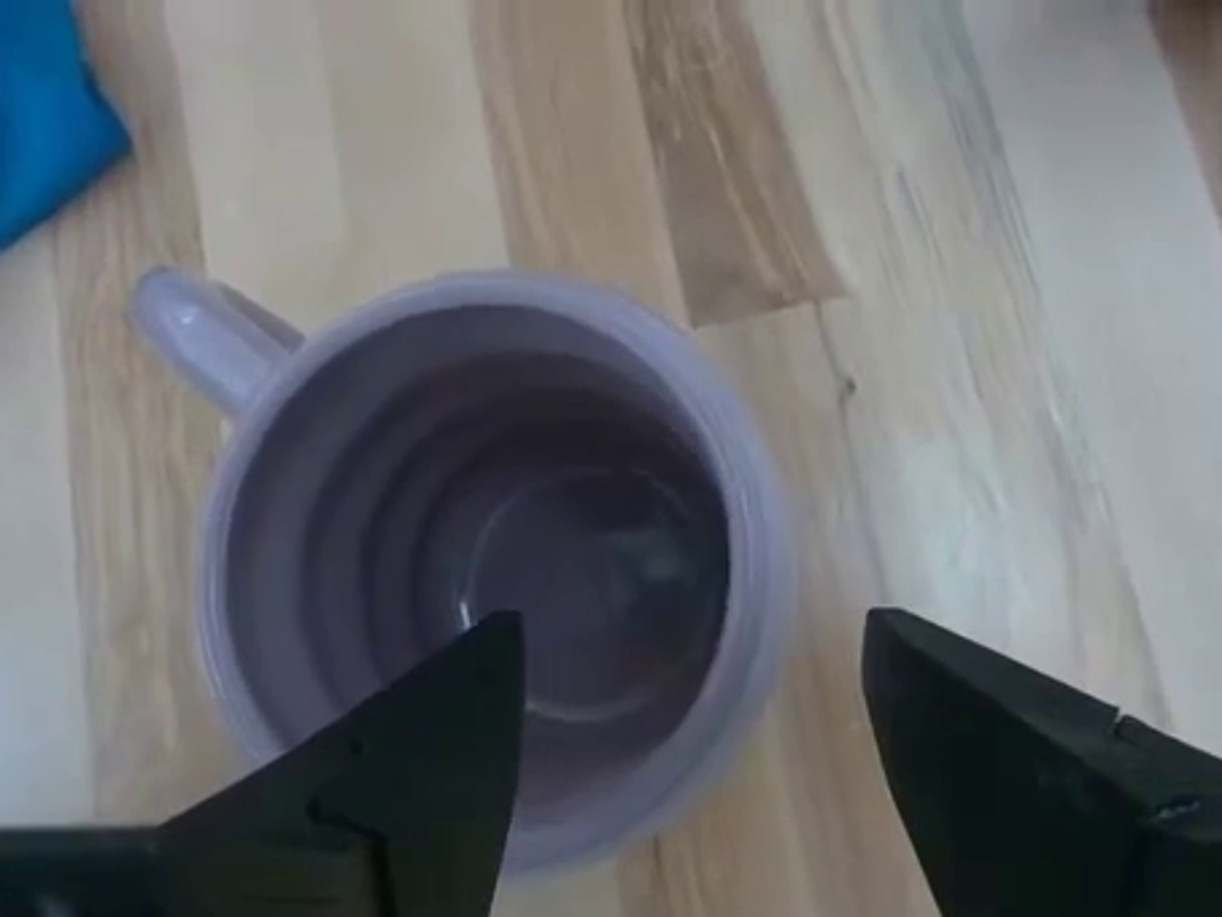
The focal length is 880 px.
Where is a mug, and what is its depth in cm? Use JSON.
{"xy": [495, 457], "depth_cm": 18.3}
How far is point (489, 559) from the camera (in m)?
0.212
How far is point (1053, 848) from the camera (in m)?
0.068
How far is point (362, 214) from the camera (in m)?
0.246
